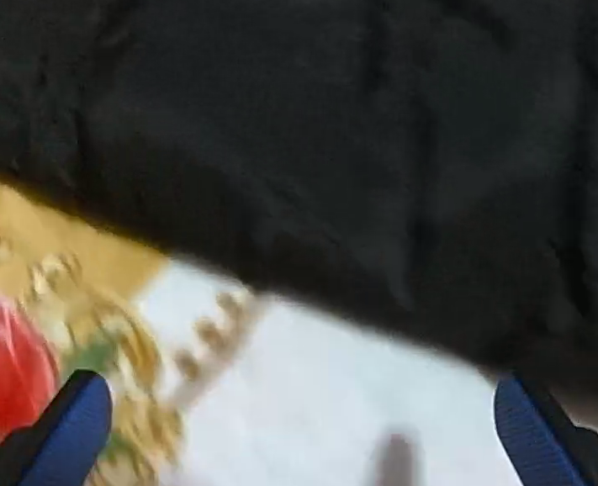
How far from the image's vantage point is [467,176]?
0.477 feet

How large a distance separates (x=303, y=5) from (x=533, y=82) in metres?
0.09

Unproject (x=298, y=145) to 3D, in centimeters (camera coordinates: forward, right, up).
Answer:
(15.3, 0.0, 2.9)

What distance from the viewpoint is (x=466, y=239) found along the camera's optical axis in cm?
14.1

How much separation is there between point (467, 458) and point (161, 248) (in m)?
0.11

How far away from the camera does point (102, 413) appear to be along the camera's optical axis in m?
0.11

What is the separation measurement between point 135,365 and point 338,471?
0.06m

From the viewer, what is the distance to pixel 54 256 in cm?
14.8

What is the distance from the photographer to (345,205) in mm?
148

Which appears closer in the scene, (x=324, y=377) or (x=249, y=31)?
(x=324, y=377)

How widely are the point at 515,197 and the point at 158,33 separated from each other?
12.8 cm

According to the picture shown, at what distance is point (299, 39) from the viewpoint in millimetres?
166

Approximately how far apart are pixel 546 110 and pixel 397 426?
0.11 meters

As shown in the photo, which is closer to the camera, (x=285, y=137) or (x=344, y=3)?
(x=285, y=137)

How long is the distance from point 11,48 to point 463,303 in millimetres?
172

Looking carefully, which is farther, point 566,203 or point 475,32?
point 475,32

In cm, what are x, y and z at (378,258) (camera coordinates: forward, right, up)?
(14.4, 2.2, -0.4)

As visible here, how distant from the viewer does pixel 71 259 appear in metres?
0.15

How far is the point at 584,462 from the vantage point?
7.5 centimetres

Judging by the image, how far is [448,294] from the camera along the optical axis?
0.14m

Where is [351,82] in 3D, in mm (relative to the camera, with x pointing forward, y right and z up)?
(161, 17, 51)
